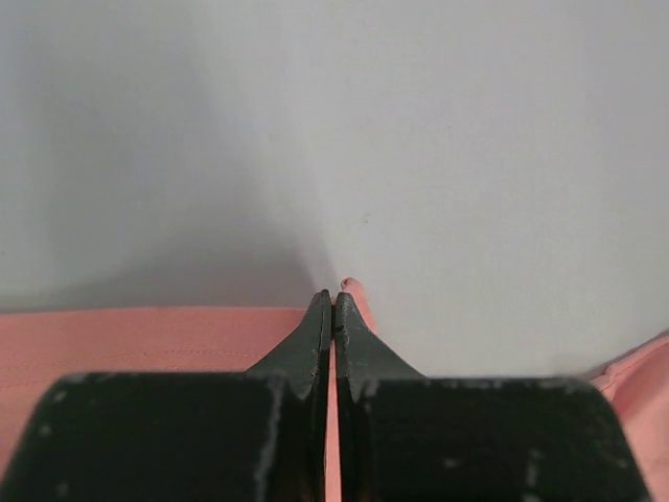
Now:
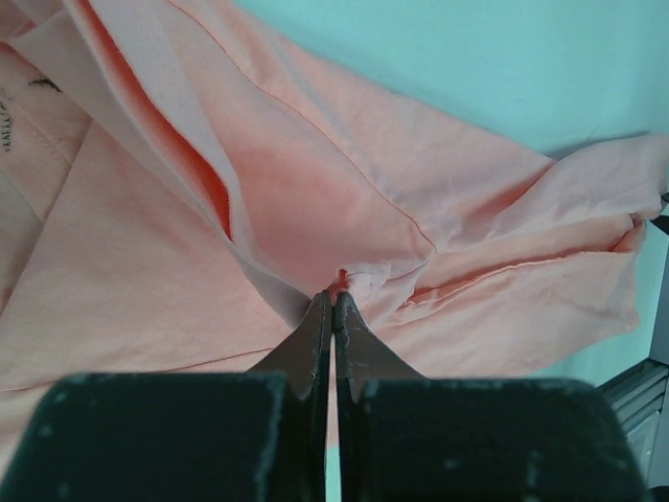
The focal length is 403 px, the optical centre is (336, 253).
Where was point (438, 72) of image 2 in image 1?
out of view
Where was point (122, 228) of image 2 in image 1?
out of view
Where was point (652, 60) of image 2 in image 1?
out of view
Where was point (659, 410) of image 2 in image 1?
out of view
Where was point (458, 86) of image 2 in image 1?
out of view
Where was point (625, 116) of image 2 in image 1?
out of view
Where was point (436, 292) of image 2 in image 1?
out of view
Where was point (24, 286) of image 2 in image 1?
out of view
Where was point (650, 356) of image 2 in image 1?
out of view
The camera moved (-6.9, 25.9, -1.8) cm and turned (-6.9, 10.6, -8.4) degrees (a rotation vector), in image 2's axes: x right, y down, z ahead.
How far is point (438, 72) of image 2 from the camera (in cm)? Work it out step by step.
Match in image 1: out of view, so can't triangulate
Depth by eye ≈ 26.3 cm
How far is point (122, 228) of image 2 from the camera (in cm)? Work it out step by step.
Match in image 1: out of view, so can't triangulate
Depth by eye ≈ 17.5 cm
